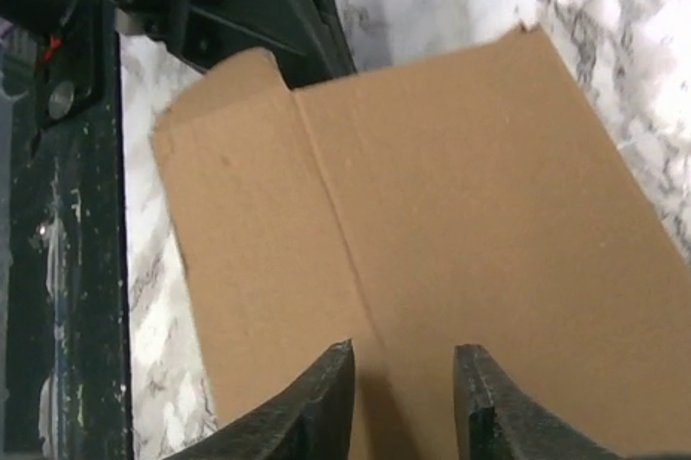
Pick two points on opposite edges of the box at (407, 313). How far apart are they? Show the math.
True size ≈ 14.2 cm
Endpoints: (223, 421), (633, 181)
Apparent size = sqrt((633 - 223)^2 + (421 - 181)^2) = 475 px
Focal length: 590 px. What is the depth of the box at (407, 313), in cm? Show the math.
Distance from the camera = focal length * true size / apparent size = 590 * 14.2 / 475 = 17.6 cm
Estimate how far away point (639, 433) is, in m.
0.15
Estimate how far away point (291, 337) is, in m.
0.17
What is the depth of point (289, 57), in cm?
23.3
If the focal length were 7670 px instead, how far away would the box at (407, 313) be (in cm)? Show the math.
Distance from the camera = focal length * true size / apparent size = 7670 * 14.2 / 475 = 229.3 cm
